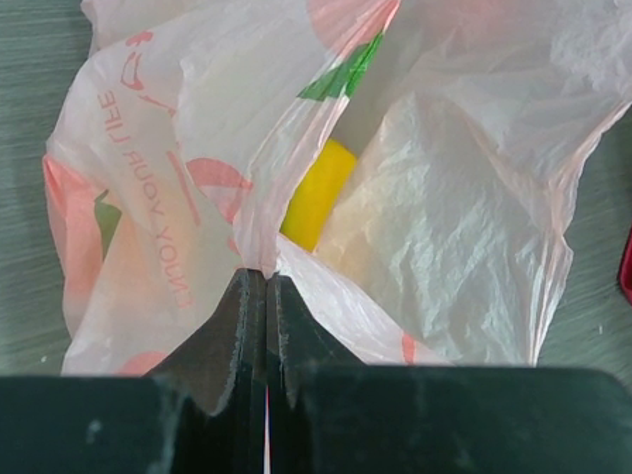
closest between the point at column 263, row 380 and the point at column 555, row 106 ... point at column 263, row 380
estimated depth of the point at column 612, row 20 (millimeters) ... 238
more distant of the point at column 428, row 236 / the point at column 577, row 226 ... point at column 577, row 226
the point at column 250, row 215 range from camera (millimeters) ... 143
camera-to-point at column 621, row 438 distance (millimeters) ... 34
